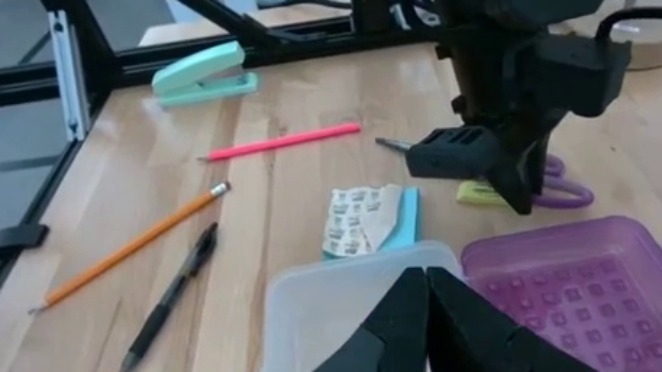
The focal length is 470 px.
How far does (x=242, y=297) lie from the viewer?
363mm

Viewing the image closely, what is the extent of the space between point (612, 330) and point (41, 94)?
70.5cm

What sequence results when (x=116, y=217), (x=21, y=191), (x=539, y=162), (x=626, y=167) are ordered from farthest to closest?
(x=21, y=191)
(x=116, y=217)
(x=626, y=167)
(x=539, y=162)

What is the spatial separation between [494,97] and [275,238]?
0.211m

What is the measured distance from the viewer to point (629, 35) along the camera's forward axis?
479mm

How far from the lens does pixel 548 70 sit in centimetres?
27.9

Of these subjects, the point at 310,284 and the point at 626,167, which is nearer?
the point at 310,284

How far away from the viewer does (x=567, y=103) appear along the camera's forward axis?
0.282m

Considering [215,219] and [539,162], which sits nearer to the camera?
[539,162]

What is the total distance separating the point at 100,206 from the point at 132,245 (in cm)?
8.2

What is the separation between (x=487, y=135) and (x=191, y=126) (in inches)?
14.84

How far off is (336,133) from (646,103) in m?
0.317

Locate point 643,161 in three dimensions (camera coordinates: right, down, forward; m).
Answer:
(0.277, -0.022, 0.389)

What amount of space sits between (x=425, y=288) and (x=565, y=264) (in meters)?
0.283

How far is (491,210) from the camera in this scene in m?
0.380

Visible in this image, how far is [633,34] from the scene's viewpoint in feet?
1.575

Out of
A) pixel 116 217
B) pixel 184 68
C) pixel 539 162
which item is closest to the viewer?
pixel 539 162

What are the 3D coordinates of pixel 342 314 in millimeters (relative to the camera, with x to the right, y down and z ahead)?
(9, 92, 330)

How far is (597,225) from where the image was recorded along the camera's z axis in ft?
1.038

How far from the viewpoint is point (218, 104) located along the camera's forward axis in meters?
0.579

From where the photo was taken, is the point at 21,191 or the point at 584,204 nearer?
the point at 584,204

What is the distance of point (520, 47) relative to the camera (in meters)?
0.284

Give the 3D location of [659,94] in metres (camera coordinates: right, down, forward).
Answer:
(0.337, -0.094, 0.450)
